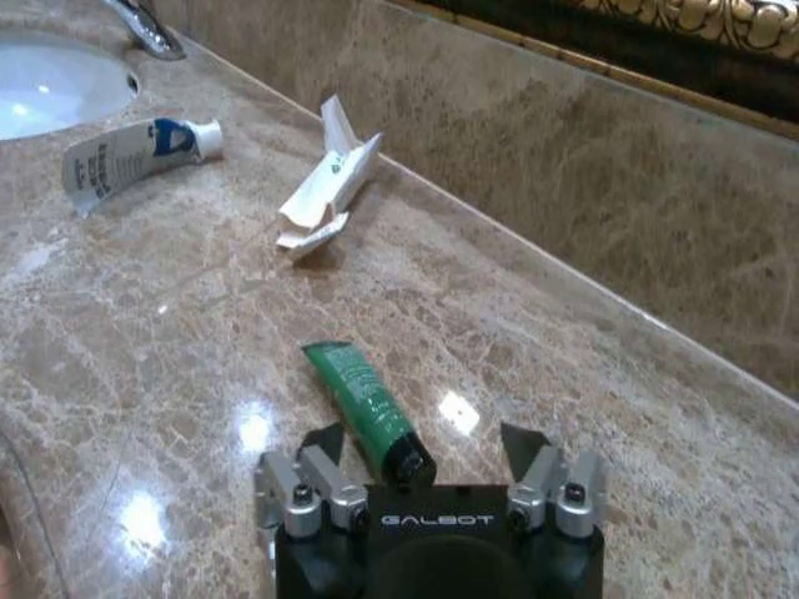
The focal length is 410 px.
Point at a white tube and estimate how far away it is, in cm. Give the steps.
Location: (130, 150)
Opposite edges: (63, 185), (217, 121)
Size in the image = √((217 - 63)² + (185 - 121)²) = 167 px
Physical size ≈ 14.7 cm
Distance = focal length · physical size / size in the image = 410 · 14.7 / 167 = 36.1 cm
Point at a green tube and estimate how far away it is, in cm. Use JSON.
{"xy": [365, 406], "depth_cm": 21.9}
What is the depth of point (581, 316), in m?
0.330
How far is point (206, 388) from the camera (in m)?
0.243
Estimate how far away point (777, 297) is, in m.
0.279
